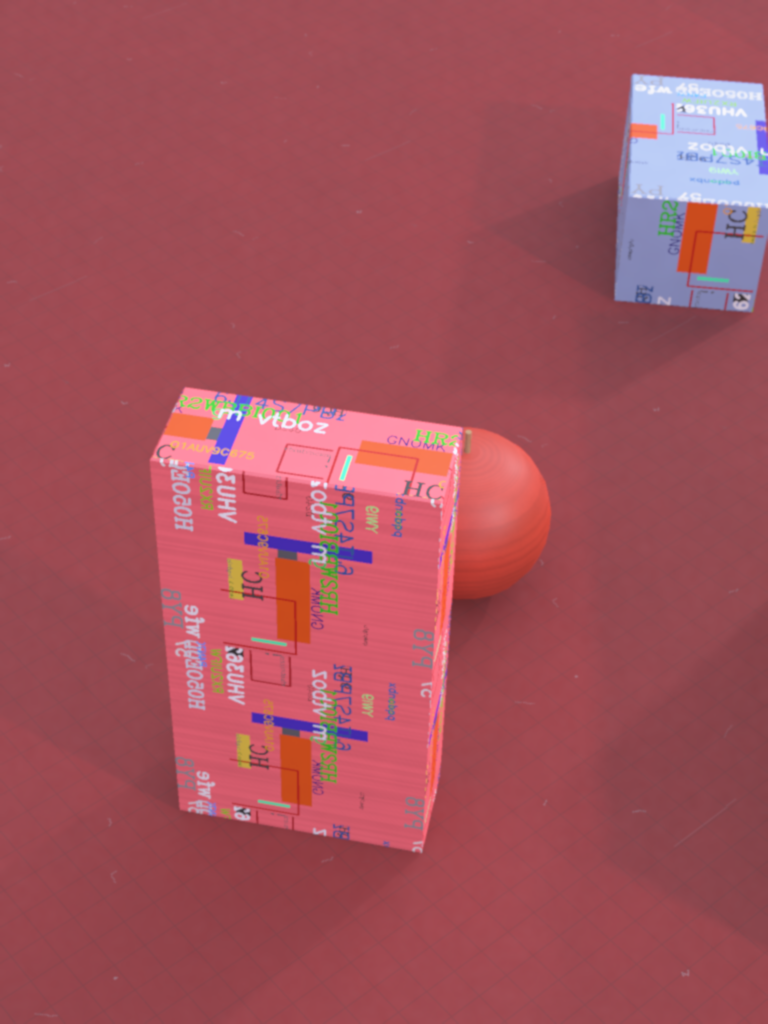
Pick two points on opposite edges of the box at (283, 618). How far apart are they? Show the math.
Real size: about 9.7 cm
Endpoints: (163, 610), (449, 630)
Apparent size = sqrt((449 - 163)^2 + (630 - 610)^2) = 287 px
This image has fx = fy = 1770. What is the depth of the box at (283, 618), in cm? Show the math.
Depth = focal length * real size / apparent size = 1770 * 9.7 / 287 = 59.8 cm
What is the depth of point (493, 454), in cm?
70.8
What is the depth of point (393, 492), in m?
0.531
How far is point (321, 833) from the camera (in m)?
0.645
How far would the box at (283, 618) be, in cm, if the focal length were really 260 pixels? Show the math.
Depth = focal length * real size / apparent size = 260 * 9.7 / 287 = 8.8 cm
